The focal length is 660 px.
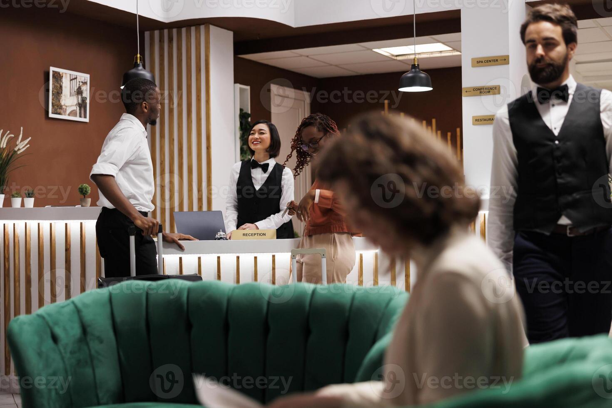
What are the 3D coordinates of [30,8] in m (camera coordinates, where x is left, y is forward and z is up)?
(2.45, 5.84, 1.73)

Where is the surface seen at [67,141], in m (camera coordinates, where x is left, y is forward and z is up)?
(2.24, 6.18, 0.58)

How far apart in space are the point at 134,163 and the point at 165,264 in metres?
0.98

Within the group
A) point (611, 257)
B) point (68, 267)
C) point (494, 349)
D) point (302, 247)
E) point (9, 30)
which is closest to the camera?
point (494, 349)

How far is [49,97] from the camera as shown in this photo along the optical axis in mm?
5961

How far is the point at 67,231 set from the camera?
452cm

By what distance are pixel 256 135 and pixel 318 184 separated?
161 cm

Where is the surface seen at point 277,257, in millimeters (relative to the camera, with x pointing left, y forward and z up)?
(183, 4160, -336)

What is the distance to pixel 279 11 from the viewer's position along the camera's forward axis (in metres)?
6.60

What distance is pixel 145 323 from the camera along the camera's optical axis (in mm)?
2389

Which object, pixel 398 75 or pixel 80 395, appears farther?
pixel 398 75

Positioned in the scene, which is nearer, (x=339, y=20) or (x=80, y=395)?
(x=80, y=395)

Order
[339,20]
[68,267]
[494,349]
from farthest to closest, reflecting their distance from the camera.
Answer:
[339,20] > [68,267] > [494,349]

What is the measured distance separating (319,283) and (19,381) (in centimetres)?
173

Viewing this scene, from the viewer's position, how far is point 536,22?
2.10m

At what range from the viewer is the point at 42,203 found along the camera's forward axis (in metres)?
5.88

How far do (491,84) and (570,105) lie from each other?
3573mm

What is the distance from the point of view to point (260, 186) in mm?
4820

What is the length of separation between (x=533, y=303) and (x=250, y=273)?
93.0 inches

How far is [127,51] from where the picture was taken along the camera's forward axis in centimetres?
689

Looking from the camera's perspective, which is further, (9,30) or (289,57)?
(289,57)

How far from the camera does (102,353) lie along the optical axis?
7.63ft

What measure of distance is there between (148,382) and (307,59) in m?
6.60
